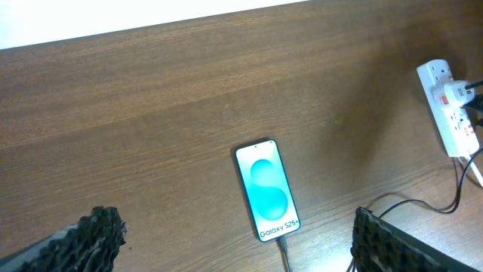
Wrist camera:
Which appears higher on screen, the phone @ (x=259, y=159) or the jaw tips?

the phone @ (x=259, y=159)

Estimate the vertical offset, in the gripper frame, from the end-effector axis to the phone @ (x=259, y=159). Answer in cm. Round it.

14 centimetres down

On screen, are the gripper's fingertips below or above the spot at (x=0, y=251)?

above

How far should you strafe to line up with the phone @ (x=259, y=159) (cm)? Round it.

3 centimetres right

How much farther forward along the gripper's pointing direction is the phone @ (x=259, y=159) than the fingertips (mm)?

286 millimetres

